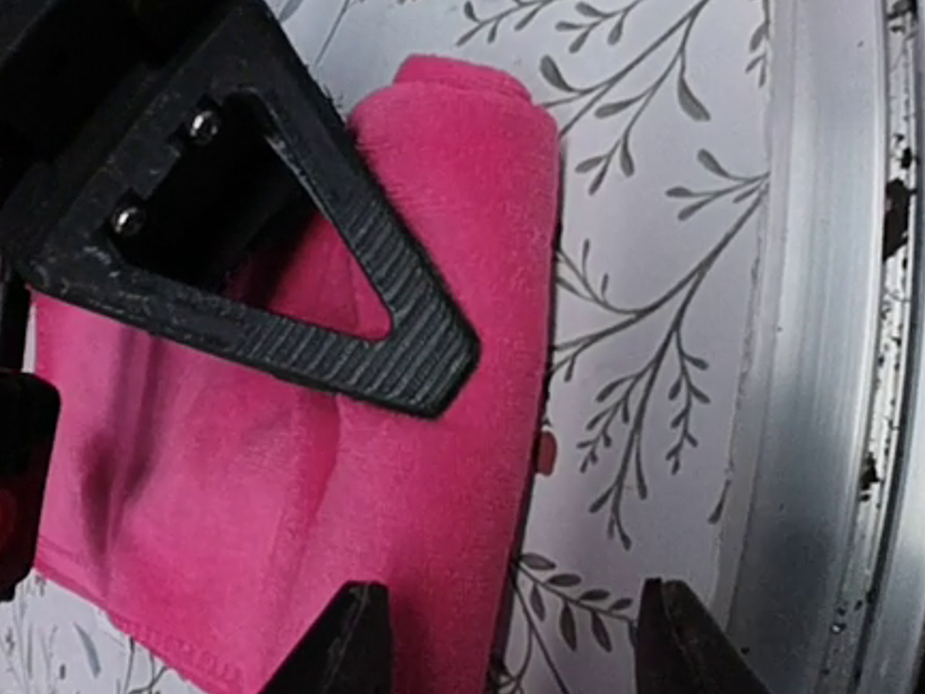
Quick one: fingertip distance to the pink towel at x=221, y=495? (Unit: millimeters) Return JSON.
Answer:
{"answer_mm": 98}
